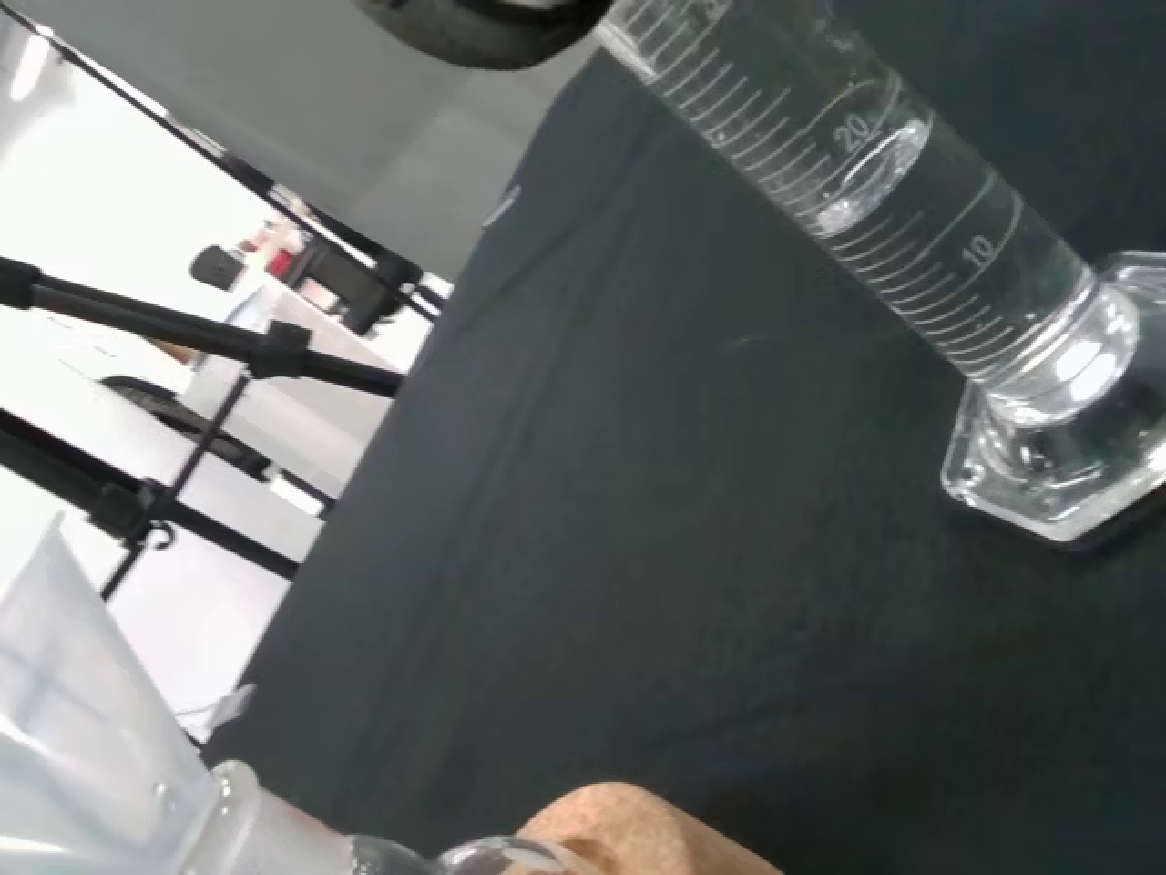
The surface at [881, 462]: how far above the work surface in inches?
About 0.0 inches
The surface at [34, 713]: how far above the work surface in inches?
About 4.7 inches
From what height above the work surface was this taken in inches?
About 5.3 inches
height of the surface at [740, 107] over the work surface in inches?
About 3.4 inches
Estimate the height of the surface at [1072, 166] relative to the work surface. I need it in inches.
About 0.0 inches
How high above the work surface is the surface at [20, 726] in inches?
About 4.7 inches
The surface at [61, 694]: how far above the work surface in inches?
About 4.7 inches
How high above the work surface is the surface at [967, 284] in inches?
About 1.6 inches
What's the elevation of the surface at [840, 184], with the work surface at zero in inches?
About 2.6 inches
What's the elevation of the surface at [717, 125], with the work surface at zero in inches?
About 3.4 inches
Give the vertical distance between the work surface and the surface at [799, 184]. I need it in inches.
About 2.8 inches
